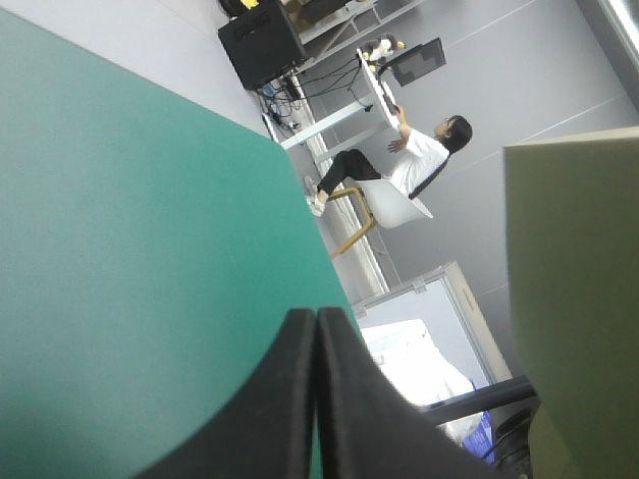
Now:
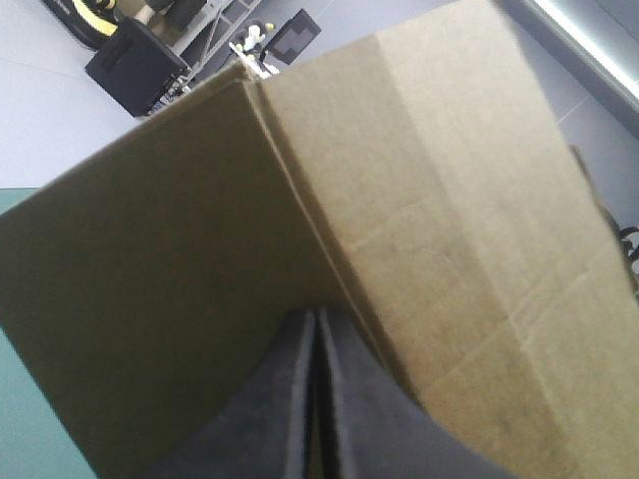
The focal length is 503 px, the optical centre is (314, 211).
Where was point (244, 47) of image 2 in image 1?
[370, 56]
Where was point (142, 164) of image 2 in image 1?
out of view
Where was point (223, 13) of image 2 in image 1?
[354, 19]
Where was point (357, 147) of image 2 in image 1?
out of view
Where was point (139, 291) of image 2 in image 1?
out of view
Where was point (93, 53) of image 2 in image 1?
[229, 19]
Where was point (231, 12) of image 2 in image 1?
[362, 21]
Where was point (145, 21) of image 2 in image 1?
[284, 4]
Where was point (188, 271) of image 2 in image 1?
out of view
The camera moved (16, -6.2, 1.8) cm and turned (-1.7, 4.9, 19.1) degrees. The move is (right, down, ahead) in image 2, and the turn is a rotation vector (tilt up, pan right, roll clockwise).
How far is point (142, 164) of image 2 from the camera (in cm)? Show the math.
Same point in image 1: out of view, so can't triangulate
Depth by eye: about 11.9 cm
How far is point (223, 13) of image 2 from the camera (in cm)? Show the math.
Same point in image 1: (354, 19)
Lens distortion: small
Without the rotation = (354, 19) rotated by (1.7, -4.9, -19.1) degrees = (244, 6)
Parallax in x = 244 - 223 = 21 px
Pixels from centre = 244 - 314 = -70 px
Depth = (focal length * move right - pixels from centre * move ahead) / parallax = (503 * 16 - (-70) * 1.8) / 21 = (8048 - (-126)) / 21 = 8174 / 21 = 389.2 cm
